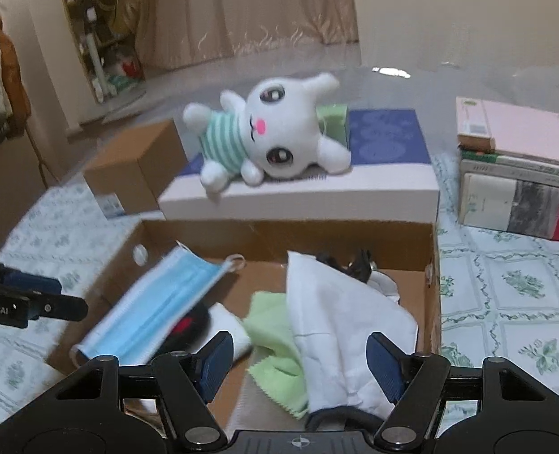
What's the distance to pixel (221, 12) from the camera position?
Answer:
65.1 in
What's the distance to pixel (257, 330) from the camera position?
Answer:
10.3 in
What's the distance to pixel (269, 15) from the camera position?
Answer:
64.5 in
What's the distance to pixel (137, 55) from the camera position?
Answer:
74.1 in
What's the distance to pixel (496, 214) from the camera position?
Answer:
13.2 in
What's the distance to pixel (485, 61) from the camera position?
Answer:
36.1 in
